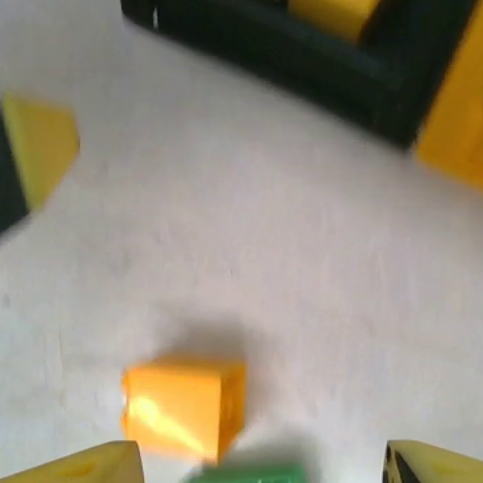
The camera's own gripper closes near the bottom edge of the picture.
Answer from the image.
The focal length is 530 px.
Tell me which way, left or right, the TCP should go for the orange brick at (183,410). Left.
Suppose you drive the end effector forward by 13 centimeters. Would you still come up short of the orange brick at (183,410)? no
